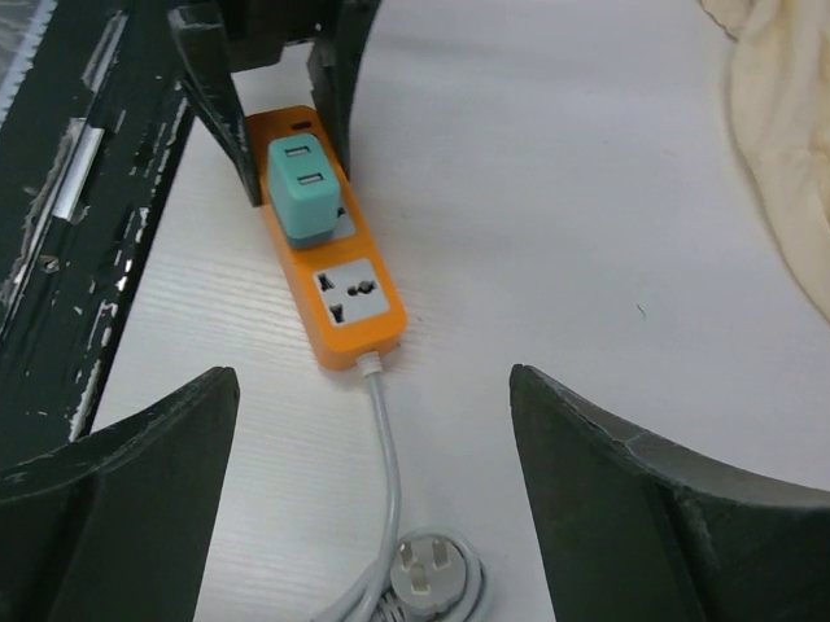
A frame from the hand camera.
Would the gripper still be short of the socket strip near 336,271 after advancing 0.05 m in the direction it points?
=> Yes.
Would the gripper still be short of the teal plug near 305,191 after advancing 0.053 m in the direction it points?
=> Yes.
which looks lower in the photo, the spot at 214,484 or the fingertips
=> The spot at 214,484.
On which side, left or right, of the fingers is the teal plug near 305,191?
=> Left.
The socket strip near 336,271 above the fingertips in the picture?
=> Yes.
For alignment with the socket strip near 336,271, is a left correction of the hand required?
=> Yes.
